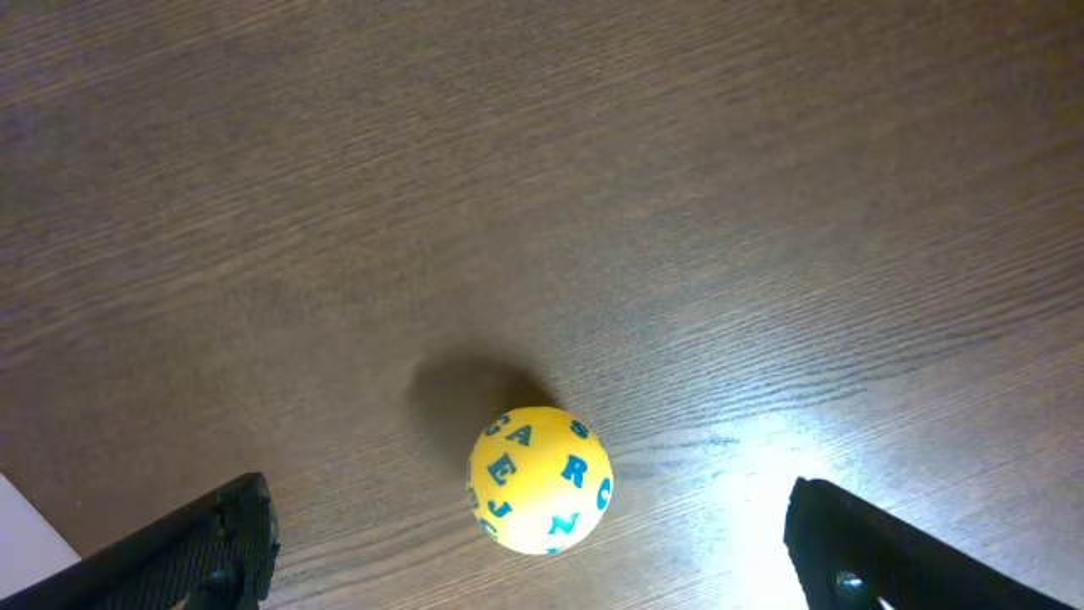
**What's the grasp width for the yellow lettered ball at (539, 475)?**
6.3 cm

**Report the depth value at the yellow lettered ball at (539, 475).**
22.7 cm

